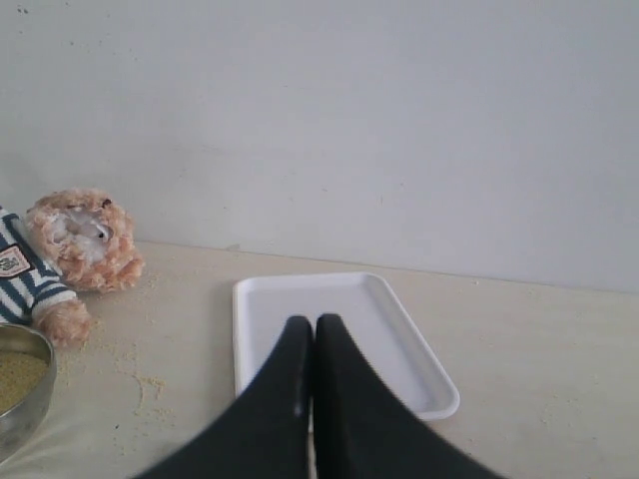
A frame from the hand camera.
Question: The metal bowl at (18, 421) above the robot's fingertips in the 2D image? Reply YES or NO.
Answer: NO.

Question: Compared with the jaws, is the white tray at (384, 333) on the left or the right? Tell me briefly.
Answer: Right, judging by the image.

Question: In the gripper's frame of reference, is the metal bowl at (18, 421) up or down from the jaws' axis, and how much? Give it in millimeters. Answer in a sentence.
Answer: Move 175 mm down.

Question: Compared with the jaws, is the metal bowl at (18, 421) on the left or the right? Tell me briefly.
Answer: Left, judging by the image.

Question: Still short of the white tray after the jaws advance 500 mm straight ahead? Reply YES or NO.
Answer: NO.

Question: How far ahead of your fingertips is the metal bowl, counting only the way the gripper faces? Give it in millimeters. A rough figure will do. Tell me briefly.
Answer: About 169 mm.

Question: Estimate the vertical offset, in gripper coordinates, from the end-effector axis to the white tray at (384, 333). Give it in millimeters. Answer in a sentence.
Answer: Shift 239 mm down.

